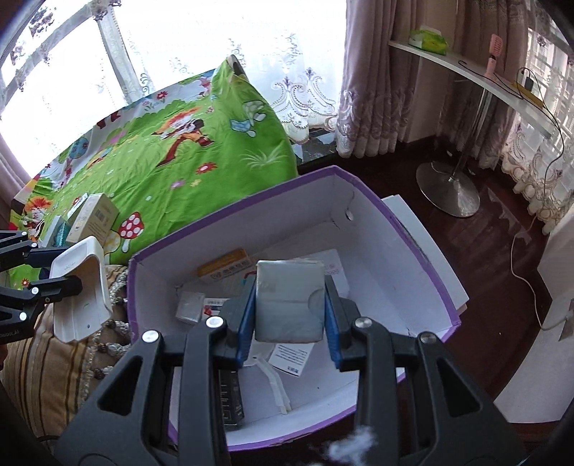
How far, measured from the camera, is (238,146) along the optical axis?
0.327 metres

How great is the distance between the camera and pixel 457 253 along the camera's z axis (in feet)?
2.659

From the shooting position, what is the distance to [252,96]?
1.140ft

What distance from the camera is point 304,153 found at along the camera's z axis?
1.101 meters

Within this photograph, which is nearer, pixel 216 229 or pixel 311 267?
pixel 311 267

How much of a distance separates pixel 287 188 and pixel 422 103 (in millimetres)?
1153

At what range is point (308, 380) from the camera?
0.742ft

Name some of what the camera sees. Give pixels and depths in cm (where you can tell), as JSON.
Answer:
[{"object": "small grey box", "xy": [288, 298], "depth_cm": 9.9}, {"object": "orange-labelled pack", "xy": [224, 267], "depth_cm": 30.1}, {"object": "dark flat pack", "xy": [229, 398], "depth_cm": 18.7}, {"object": "purple-rimmed box", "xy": [423, 251]}]

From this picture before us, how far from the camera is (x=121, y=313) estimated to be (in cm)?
18.0

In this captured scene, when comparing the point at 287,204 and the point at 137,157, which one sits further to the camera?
the point at 137,157

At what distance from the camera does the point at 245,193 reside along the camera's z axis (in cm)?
27.4

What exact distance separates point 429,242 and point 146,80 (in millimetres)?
937

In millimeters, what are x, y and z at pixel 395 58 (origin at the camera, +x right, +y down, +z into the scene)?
(431, -678, 647)

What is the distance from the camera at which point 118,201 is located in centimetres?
31.1

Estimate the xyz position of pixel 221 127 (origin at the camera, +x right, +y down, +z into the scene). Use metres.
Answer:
(-0.131, -0.183, 0.379)

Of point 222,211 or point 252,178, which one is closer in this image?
point 222,211

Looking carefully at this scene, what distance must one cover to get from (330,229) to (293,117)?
0.783 m

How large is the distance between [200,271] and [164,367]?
0.838 feet
